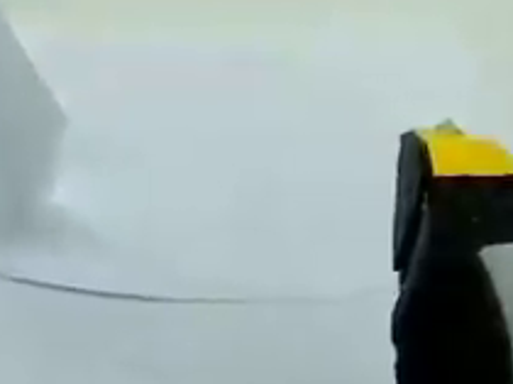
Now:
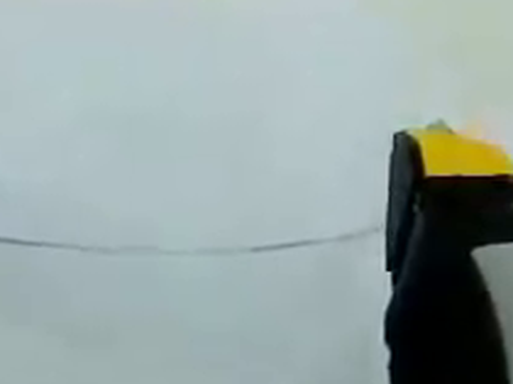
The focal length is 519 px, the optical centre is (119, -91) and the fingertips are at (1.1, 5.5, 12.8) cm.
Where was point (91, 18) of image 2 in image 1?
[201, 70]
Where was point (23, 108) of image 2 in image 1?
[147, 166]
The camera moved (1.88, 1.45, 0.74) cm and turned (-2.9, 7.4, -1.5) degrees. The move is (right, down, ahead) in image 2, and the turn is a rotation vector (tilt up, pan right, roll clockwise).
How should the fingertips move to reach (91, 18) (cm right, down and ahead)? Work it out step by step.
In image 1: (201, 70)
Lens distortion: too large to triangulate
Estimated depth ≈ 27.5 cm
Right of the camera = (x - centre x) * depth / focal length = (91 - 119) * 27.5 / 519 = -1.5 cm
Down from the camera = (y - centre y) * depth / focal length = (18 - (-91)) * 27.5 / 519 = 5.8 cm
Offset = (right, down, depth) - fingertips = (-1.5, 5.8, 27.5) - (1.1, 5.5, 12.8) = (-2.6, 0.3, 14.7) cm
Between the fingers? no
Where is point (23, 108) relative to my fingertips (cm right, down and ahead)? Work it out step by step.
In image 1: (147, 166)
Lens distortion: too large to triangulate
Estimated depth ≈ 20.5 cm
Right of the camera ≈ -4.1 cm
Down from the camera ≈ 8.4 cm
Offset = (right, down, depth) - fingertips = (-4.1, 8.4, 20.5) - (1.1, 5.5, 12.8) = (-5.2, 2.9, 7.7) cm
Between the fingers? no
